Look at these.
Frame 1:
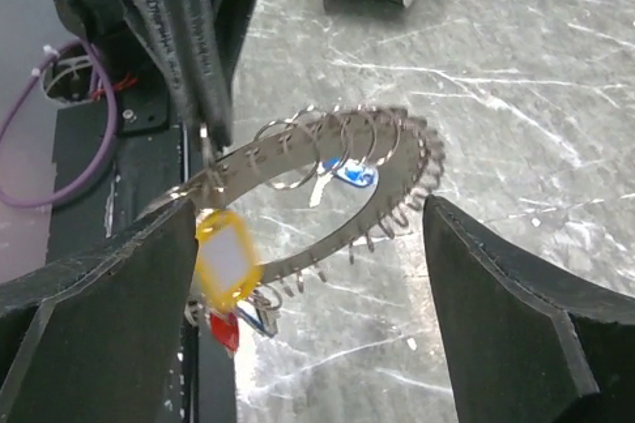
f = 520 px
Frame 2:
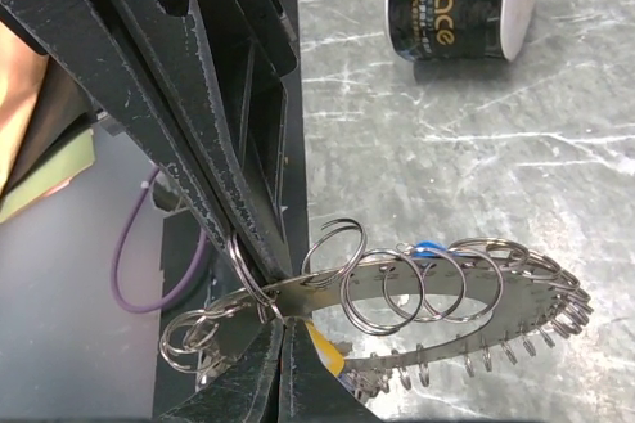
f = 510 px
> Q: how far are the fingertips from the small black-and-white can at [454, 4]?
0.370 meters
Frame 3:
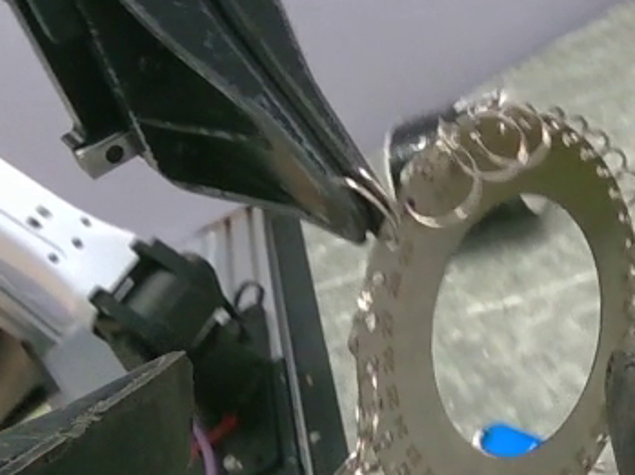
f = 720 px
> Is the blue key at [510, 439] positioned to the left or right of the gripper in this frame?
Right
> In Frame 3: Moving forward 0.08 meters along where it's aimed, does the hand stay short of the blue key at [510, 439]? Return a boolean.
True
